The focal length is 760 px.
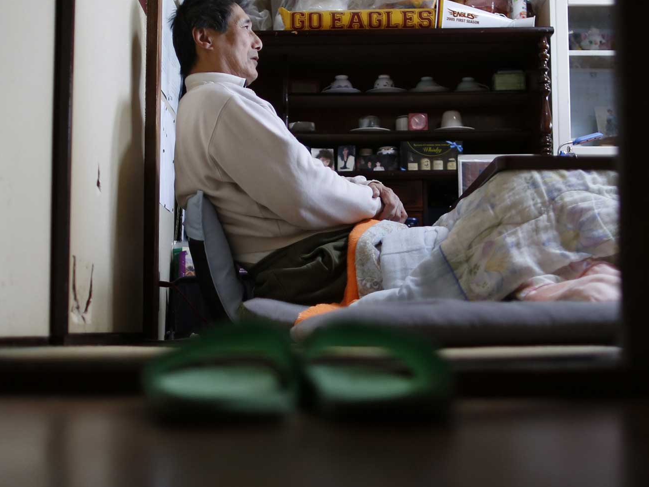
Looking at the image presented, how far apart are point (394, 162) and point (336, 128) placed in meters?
0.39

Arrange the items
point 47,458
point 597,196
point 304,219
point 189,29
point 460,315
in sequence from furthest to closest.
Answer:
1. point 189,29
2. point 304,219
3. point 597,196
4. point 460,315
5. point 47,458

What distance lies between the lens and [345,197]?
1.86 m

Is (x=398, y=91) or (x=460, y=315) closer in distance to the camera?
(x=460, y=315)

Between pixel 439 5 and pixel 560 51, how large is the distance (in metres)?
0.57

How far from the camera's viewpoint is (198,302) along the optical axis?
2577mm

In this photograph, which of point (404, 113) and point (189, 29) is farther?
point (404, 113)

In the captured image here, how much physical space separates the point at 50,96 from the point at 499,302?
91 centimetres

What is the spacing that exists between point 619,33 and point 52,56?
1.15 m

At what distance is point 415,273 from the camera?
1.54m

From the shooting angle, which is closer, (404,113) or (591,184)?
(591,184)

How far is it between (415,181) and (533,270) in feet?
6.55

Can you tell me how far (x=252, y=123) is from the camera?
185 cm

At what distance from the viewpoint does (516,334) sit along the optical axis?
3.64 ft

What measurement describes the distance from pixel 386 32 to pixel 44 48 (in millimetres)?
2031

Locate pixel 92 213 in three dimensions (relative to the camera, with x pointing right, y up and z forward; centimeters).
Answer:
(-53, 7, 170)

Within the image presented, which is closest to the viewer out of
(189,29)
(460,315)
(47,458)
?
(47,458)

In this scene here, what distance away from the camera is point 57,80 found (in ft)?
4.78

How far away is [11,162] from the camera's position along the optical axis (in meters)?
1.20

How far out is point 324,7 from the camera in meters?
3.21

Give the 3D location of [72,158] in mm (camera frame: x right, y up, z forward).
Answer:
(-514, 174, 1528)

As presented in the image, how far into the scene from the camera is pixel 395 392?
0.49m

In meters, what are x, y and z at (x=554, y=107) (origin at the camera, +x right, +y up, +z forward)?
(0.98, 0.58, 3.31)
